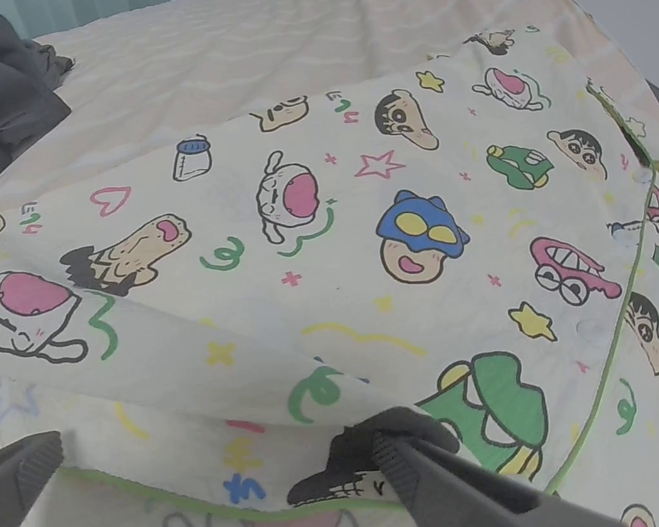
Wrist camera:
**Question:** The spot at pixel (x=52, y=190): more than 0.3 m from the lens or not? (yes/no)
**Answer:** no

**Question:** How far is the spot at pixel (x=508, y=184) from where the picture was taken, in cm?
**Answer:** Maybe 20.0 cm.

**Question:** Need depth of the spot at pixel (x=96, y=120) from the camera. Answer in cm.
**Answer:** It's about 22.4 cm away.

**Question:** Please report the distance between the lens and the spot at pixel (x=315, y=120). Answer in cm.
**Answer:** 20.0 cm.

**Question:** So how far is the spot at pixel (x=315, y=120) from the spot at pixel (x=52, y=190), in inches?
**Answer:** Just about 6.8 in.

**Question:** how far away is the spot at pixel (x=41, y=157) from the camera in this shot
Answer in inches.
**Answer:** Its depth is about 7.2 in.

